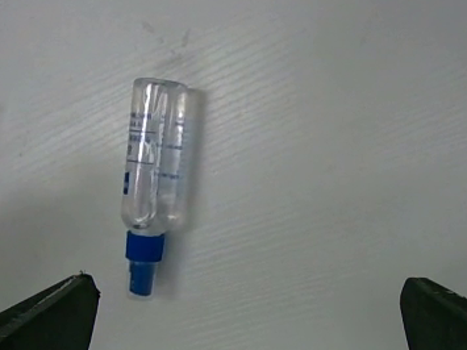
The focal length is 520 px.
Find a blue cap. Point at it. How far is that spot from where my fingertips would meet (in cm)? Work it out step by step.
Where the fingertips would meet: at (245, 287), depth: about 14.9 cm
Blue cap: at (146, 249), depth: about 30.5 cm
Forward = object depth - fingertip depth = 30.5 - 14.9 = 15.6 cm
Right of the fingertips: about -5.8 cm
Down from the fingertips: about -0.1 cm
Distance = sqrt(forward^2 + right^2 + down^2) = sqrt(15.6^2 + (-5.8)^2 + (-0.1)^2) = 16.6 cm
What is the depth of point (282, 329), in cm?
30.9
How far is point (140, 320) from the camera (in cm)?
33.6
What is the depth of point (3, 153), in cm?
35.7
